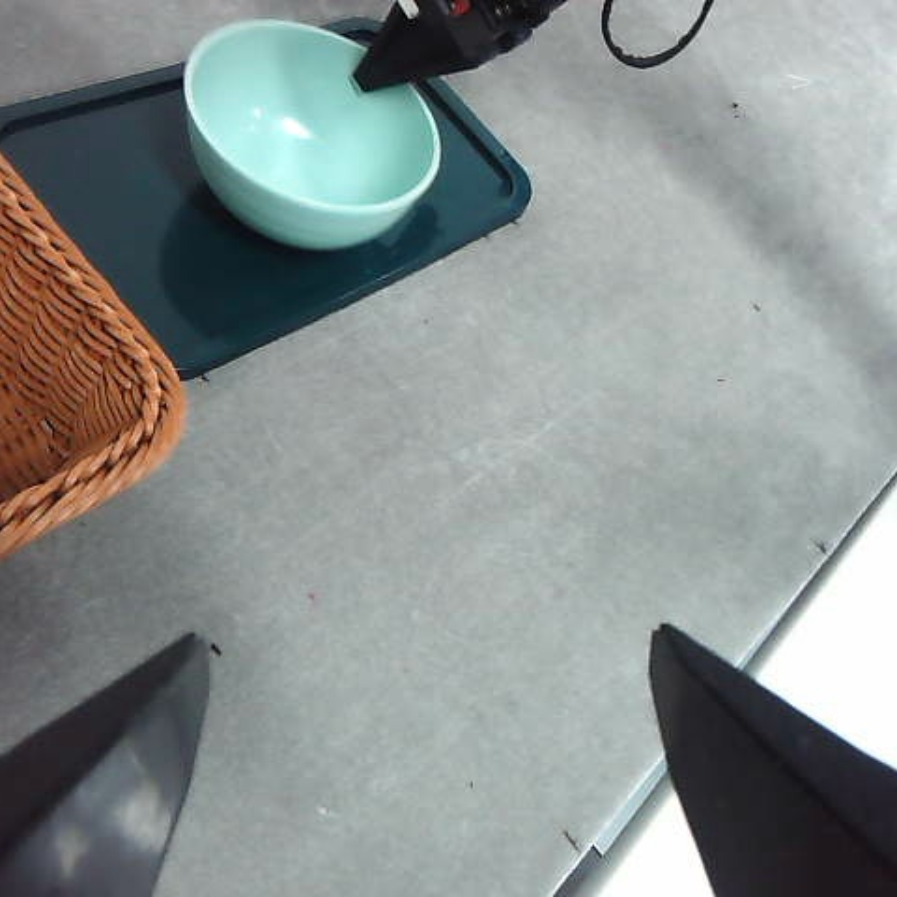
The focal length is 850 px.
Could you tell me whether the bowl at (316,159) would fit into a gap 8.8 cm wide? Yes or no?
No
